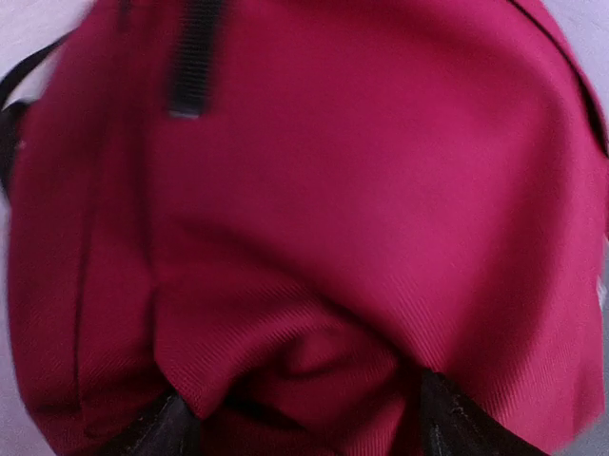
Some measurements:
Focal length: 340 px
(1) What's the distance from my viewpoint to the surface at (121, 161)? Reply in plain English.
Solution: The surface at (121, 161) sits 9.8 cm from the camera.
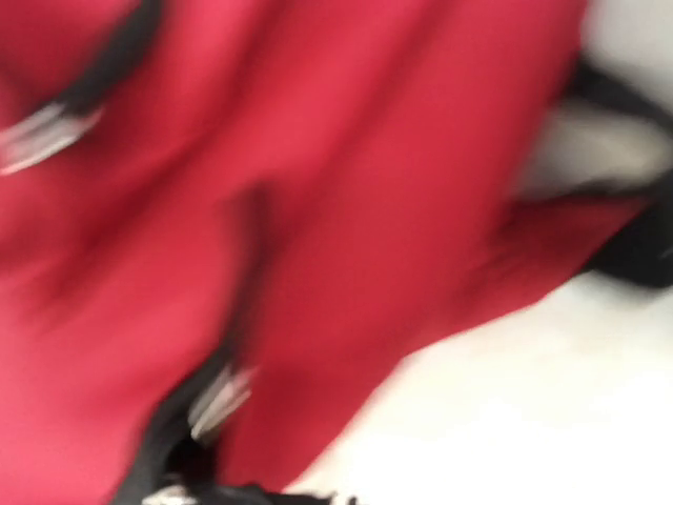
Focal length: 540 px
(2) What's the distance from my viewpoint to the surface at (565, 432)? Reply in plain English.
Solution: The surface at (565, 432) sits 18.7 cm from the camera.
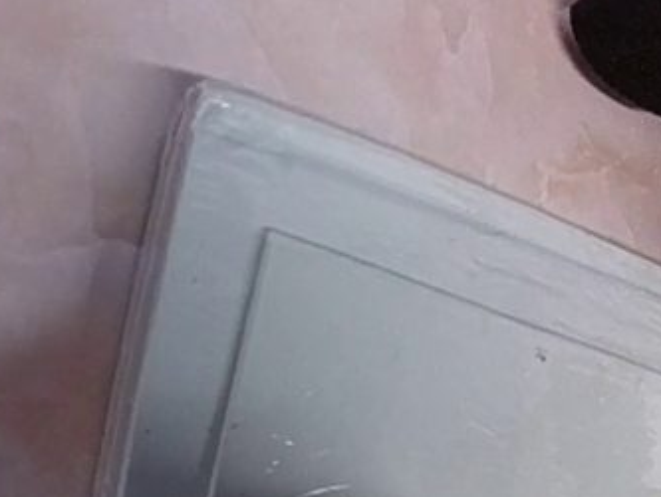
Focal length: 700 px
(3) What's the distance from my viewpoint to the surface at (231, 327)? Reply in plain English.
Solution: The surface at (231, 327) sits 8.6 cm from the camera.
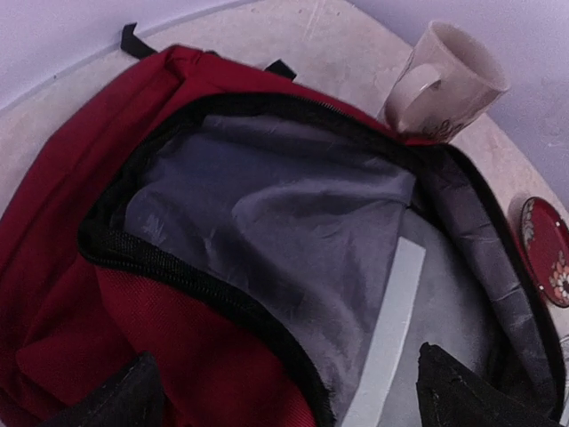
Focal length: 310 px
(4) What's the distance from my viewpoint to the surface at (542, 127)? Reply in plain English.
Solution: The surface at (542, 127) sits 41.5 cm from the camera.
